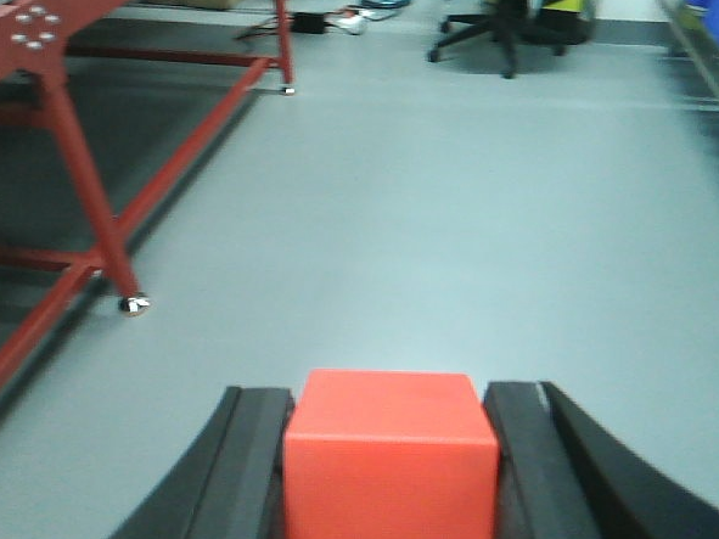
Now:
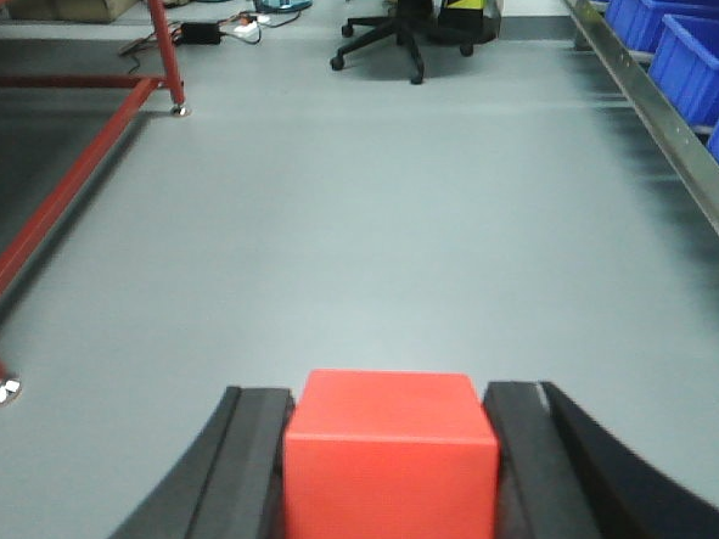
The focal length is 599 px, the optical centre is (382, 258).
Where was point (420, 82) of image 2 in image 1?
[511, 76]
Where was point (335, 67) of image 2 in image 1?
[431, 59]
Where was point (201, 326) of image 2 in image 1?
[297, 272]
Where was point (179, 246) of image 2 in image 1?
[281, 204]
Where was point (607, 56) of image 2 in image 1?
[703, 59]
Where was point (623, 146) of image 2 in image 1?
[710, 147]
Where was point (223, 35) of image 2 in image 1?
[328, 26]
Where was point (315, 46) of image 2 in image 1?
[414, 40]
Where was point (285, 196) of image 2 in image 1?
[377, 170]
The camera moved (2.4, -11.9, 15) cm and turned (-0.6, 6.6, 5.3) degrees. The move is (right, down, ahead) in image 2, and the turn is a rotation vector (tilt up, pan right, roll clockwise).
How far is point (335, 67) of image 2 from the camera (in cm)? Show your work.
In image 1: (431, 59)
Lens distortion: small
Corrected for the turn = (431, 59) rotated by (0.6, -6.6, -5.3) degrees = (343, 52)
Shift in y = 52 - 67 = -15 px
Pixels from centre = 52 - 258 = -206 px
Depth = (focal length * move down - pixels from centre * move ahead) / shift = (599 * (-11.9) - (-206) * 15) / (-15) = (-7128.1 - (-3090)) / (-15) = -4038.1 / (-15) = 269.2 cm
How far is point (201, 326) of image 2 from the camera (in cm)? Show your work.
In image 1: (297, 272)
Lens distortion: small
Corrected for the turn = (297, 272) rotated by (0.6, -6.6, -5.3) degrees = (227, 277)
Shift in y = 277 - 326 = -49 px
Pixels from centre = 277 - 258 = 19 px
Depth = (focal length * move down - pixels from centre * move ahead) / shift = (599 * (-11.9) - 19 * 15) / (-49) = (-7128.1 - 285) / (-49) = -7413.1 / (-49) = 151.3 cm
